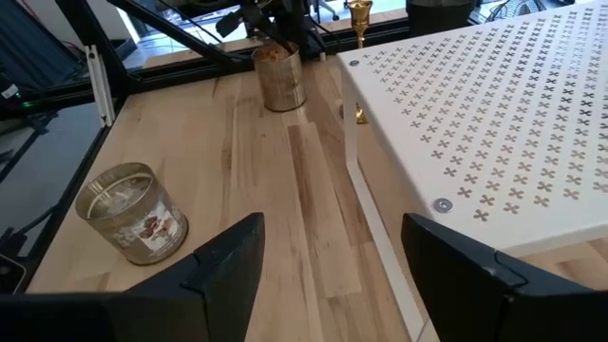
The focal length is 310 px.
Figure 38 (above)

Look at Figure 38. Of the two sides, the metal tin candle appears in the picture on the left.
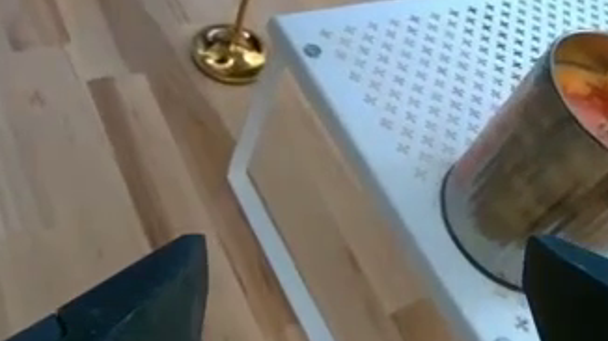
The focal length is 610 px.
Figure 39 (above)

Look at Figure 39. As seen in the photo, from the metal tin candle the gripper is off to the left.
